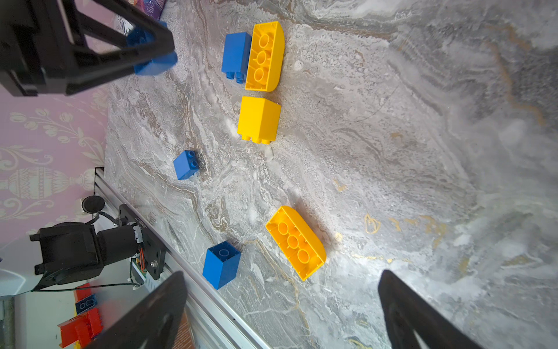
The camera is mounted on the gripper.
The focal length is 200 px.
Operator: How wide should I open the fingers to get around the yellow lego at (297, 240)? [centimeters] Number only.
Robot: 3.8
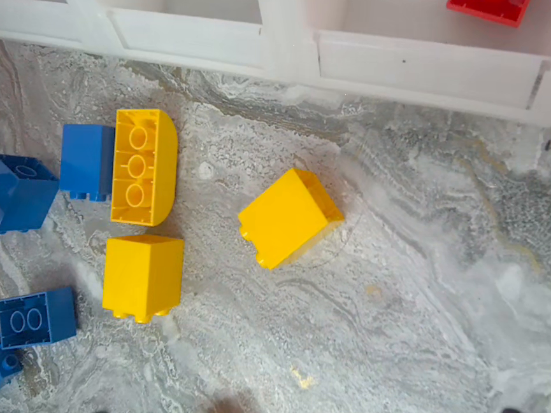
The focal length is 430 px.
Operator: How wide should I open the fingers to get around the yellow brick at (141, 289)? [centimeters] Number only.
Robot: 4.3
